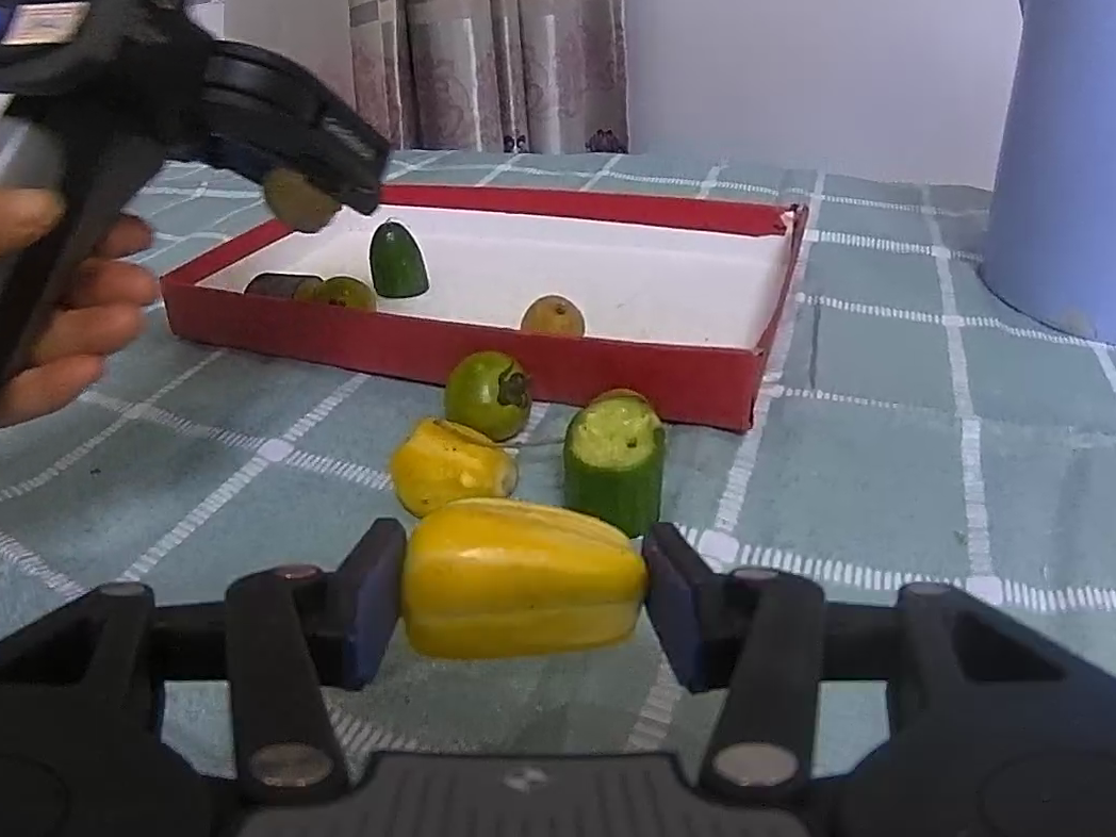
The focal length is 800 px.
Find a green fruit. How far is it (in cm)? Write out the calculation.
Location: (486, 397)
Opposite edges: (450, 375), (529, 411)
Apparent span = sqrt((529 - 450)^2 + (411 - 375)^2) = 87 px
True span: about 3.3 cm
Distance from the camera = focal length * true span / apparent span = 800 * 3.3 / 87 = 30.3 cm
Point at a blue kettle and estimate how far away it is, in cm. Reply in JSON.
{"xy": [1113, 219], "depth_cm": 33.1}
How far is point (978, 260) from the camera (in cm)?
45.3
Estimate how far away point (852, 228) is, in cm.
51.2
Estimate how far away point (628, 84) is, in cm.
140.9
